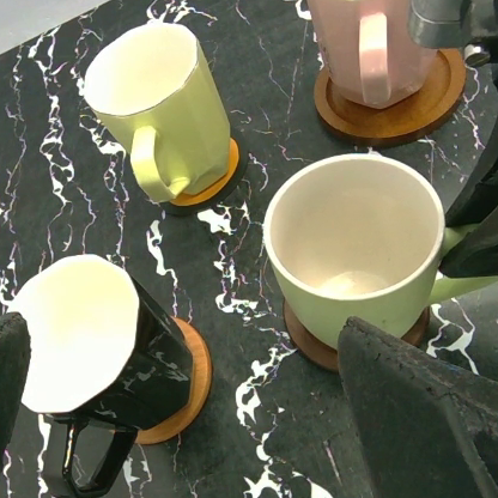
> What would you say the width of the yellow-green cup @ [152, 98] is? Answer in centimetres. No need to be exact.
approx. 8cm
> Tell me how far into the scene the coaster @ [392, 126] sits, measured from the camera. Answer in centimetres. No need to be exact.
approx. 37cm
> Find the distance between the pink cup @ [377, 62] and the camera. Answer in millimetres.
approx. 290mm
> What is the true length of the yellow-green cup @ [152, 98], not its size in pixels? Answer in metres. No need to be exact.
approx. 0.12m
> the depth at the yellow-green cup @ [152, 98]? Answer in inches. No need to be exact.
approx. 13in
